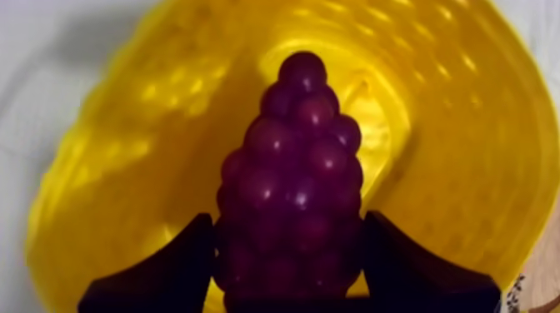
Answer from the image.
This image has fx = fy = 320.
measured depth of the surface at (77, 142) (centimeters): 10.7
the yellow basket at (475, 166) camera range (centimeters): 16.6
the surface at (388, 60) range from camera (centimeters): 20.1
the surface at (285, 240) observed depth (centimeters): 11.2
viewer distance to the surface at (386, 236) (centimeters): 10.3
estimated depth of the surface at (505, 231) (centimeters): 13.2
